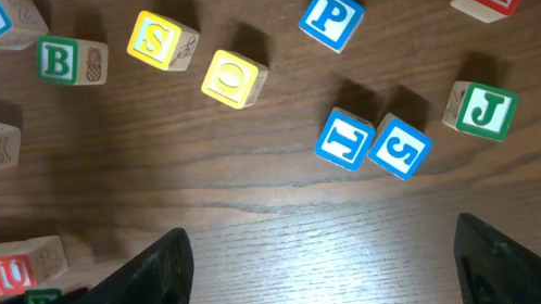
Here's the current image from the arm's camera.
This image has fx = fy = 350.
Sweeping your eyes right to left across the picture, which one do you see second, the yellow cube @ (235,78) or the green block @ (481,106)? Answer in JSON.
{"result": "the yellow cube"}
Scanning the picture right to left like Arabic text, which would you reach first, the green block @ (481,106) or the yellow cube @ (235,78)? Answer in JSON.
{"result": "the green block"}
Reading the image line by line, starting at the top like a page of text, which of the green block @ (481,106) or the blue cube @ (331,20) comes earlier? Answer in JSON.
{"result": "the blue cube"}
